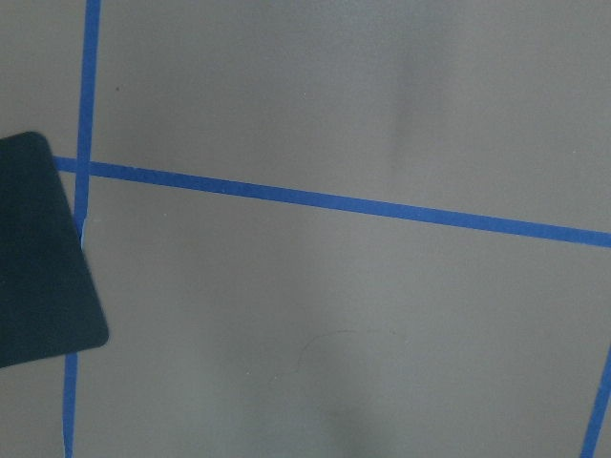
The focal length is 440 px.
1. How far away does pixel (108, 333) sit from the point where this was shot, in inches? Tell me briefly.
From the lens, pixel (108, 333) is about 13.1 inches away.
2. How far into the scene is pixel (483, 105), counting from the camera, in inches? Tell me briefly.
Pixel (483, 105) appears at a camera distance of 11.6 inches.
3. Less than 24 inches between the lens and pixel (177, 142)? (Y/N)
Y.
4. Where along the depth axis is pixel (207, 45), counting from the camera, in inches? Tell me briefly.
Pixel (207, 45) lies at roughly 11.6 inches from the camera.
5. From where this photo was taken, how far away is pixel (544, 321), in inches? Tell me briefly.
Looking through the camera, pixel (544, 321) is about 12.5 inches away.
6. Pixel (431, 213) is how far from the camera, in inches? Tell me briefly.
Along the camera's viewing axis, pixel (431, 213) is 12.1 inches out.
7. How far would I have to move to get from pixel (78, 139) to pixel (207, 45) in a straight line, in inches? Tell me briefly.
The 3D distance between pixel (78, 139) and pixel (207, 45) comes to 4.4 inches.
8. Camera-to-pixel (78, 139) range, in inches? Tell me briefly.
In this image, the depth of pixel (78, 139) is roughly 12.1 inches.
